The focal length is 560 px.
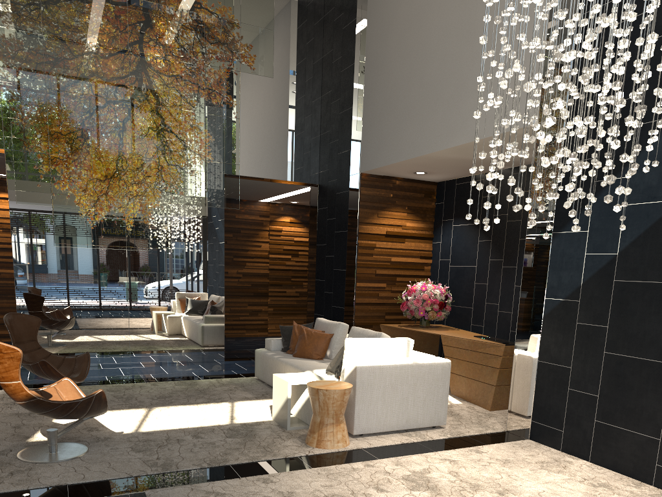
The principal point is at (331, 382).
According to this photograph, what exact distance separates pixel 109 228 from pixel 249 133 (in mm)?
2737

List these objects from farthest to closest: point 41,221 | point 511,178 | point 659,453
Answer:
point 41,221
point 659,453
point 511,178

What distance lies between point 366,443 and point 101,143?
16.0 feet

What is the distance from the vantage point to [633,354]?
4187mm

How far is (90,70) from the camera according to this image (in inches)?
254

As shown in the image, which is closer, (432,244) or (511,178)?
(511,178)

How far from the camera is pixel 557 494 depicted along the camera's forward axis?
3.87 m

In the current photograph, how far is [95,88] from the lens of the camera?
21.3 ft

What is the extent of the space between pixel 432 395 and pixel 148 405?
2937mm

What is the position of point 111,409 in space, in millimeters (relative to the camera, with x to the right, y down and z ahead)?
(-2224, 271, 5650)

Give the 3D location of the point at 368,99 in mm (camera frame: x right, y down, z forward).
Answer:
(493, -3755, 7399)

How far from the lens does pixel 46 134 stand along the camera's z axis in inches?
251

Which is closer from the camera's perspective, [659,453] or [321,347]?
[659,453]

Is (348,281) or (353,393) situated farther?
(348,281)

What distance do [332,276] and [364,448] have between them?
176 inches

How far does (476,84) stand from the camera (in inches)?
218

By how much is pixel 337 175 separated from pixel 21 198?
4.29 meters

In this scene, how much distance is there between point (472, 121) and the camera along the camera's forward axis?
5.62 m

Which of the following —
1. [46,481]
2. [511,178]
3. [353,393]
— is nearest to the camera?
[511,178]

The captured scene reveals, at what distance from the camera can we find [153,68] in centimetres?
672

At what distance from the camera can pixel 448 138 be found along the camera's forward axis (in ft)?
19.6

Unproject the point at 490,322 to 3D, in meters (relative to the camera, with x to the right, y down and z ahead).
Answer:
(2.11, -0.79, 7.39)

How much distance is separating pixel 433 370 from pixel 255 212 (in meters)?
7.52
